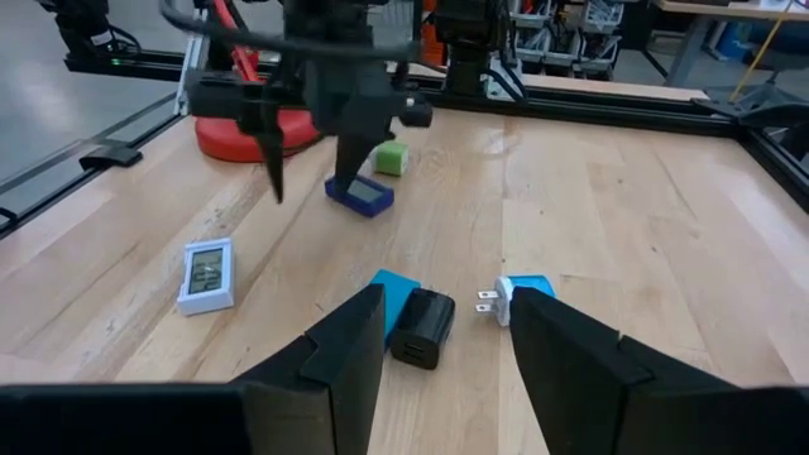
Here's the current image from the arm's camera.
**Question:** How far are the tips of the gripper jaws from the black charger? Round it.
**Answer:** The black charger lies roughly 14 cm from the fingertips.

